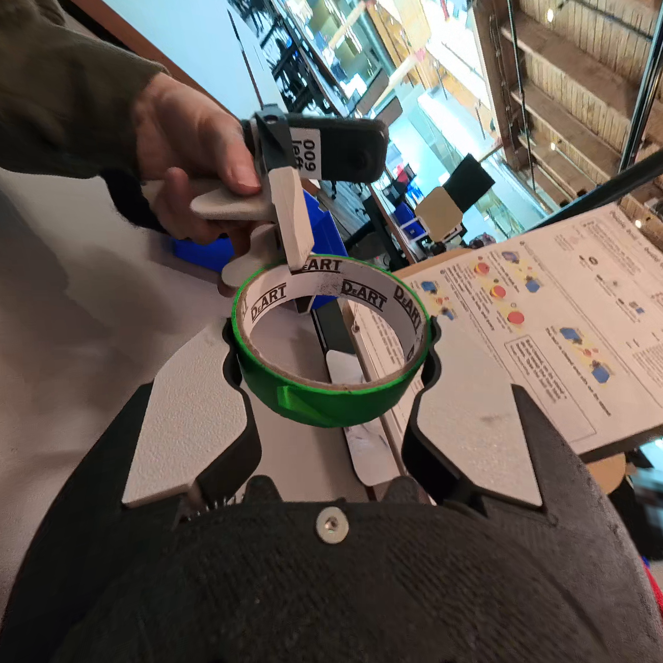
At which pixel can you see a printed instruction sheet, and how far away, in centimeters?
[531,323], 36.5 centimeters

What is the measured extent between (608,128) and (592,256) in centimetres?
603.8

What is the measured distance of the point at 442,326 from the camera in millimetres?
114

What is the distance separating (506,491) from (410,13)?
7.329 metres

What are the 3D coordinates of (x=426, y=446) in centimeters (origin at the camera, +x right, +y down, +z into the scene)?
(2.3, 2.8, 6.8)

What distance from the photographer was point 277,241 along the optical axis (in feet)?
0.661

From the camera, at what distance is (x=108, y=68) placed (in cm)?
17.6

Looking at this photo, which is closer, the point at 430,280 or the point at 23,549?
the point at 23,549

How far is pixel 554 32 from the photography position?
3.940m

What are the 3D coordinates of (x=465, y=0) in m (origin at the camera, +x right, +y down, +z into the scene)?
(1.752, -4.328, 3.633)

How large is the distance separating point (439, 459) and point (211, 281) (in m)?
0.377

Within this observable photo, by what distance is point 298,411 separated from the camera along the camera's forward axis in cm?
10.0

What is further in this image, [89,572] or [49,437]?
[49,437]

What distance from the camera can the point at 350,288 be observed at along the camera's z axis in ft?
0.519

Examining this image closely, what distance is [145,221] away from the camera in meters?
0.201

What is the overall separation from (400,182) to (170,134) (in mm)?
4705

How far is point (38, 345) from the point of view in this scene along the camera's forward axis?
209 mm

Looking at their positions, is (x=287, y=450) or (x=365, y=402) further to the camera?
(x=287, y=450)
